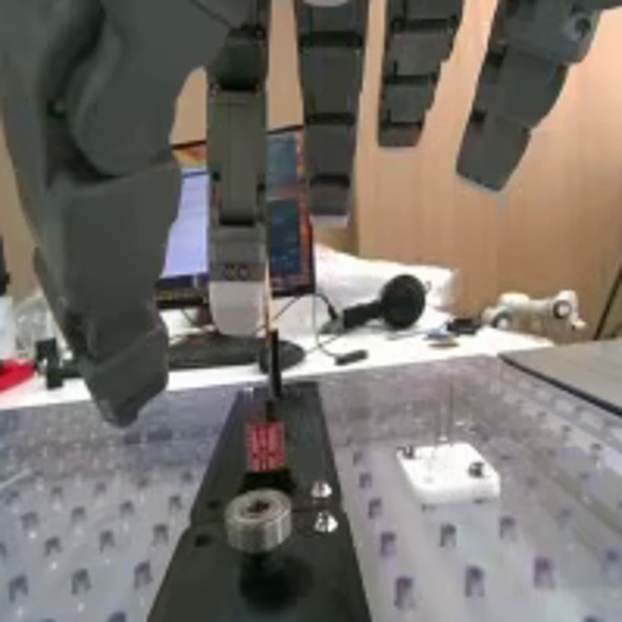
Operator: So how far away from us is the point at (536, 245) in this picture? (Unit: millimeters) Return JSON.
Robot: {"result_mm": 2792}
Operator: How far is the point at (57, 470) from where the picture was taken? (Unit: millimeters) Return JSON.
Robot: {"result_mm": 267}
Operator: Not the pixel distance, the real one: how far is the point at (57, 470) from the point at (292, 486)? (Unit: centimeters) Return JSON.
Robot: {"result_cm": 16.5}
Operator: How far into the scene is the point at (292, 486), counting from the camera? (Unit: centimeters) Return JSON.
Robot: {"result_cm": 20.2}
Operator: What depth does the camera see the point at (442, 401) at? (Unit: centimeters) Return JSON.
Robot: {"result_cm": 31.5}
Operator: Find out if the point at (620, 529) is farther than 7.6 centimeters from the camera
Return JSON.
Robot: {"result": true}
